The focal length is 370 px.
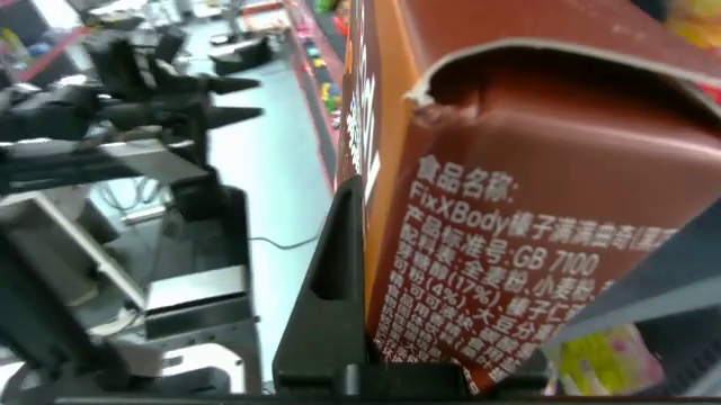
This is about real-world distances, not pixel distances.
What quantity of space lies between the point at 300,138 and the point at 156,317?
190.0cm

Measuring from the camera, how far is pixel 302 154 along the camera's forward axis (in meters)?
2.18

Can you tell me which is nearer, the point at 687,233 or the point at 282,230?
the point at 687,233

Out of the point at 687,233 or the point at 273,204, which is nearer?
the point at 687,233

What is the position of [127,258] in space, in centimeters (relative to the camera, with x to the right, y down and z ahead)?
(-112.9, 27.2, 177.2)

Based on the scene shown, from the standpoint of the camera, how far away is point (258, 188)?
79.52 inches

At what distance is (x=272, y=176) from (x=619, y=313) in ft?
6.33

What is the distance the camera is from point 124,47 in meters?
0.46

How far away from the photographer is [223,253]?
559mm

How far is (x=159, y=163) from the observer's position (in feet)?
1.71

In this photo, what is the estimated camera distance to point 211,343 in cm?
48.6

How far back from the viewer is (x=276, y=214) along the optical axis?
1836 millimetres

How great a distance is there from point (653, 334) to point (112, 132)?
0.80 m

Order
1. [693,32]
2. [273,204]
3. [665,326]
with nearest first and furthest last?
[693,32], [665,326], [273,204]

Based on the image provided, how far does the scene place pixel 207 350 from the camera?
1.565 feet

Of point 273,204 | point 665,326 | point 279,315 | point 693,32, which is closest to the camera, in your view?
point 693,32

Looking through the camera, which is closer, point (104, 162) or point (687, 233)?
point (687, 233)

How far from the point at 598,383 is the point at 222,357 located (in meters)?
0.54

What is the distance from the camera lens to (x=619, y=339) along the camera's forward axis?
51.7 centimetres

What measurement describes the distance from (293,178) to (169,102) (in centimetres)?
153.8

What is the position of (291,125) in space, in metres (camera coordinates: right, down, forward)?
(-0.463, -0.518, 2.472)

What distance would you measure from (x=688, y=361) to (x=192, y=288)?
674 millimetres

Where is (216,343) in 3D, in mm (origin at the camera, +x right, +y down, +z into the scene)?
(-190, 189, 486)
